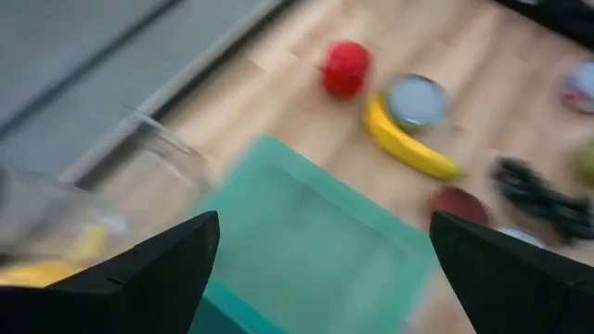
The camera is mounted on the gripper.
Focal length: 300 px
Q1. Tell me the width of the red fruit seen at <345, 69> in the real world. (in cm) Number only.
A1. 5.7

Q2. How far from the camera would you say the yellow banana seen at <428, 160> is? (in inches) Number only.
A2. 16.1

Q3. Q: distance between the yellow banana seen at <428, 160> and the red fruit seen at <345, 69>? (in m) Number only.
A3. 0.168

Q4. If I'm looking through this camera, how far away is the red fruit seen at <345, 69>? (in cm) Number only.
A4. 40.6

